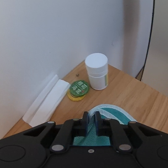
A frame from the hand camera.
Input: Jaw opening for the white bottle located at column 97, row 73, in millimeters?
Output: ~39 mm.
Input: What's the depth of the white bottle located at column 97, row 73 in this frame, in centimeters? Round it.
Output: ~21 cm.
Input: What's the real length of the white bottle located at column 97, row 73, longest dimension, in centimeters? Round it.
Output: ~8 cm.
